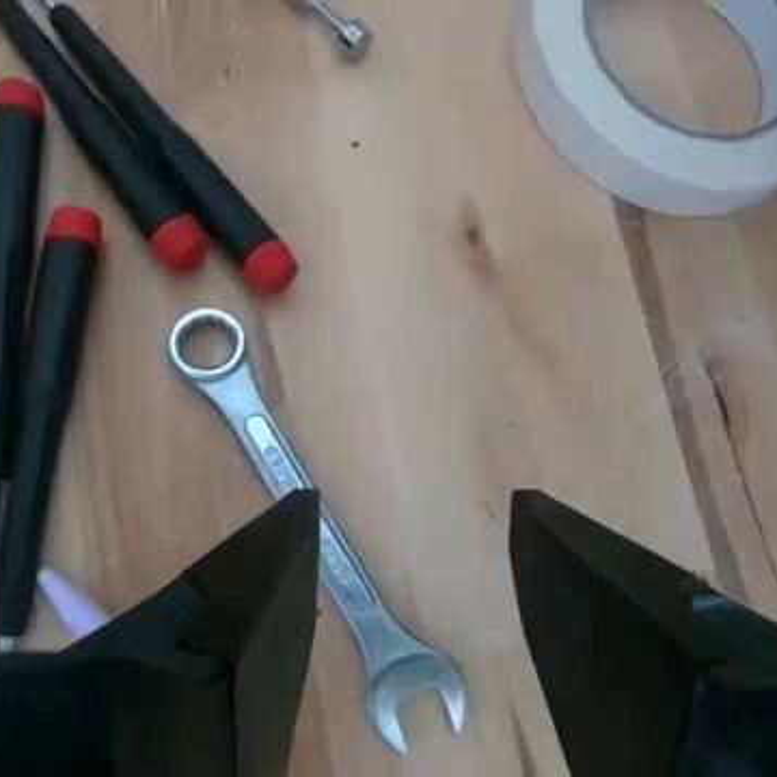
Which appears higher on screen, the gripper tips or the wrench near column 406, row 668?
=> the gripper tips
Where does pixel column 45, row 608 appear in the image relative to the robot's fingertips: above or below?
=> below
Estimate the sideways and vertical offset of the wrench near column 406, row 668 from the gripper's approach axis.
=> right: 0.4 cm; down: 7.2 cm
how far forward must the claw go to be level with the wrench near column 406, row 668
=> around 4.6 cm
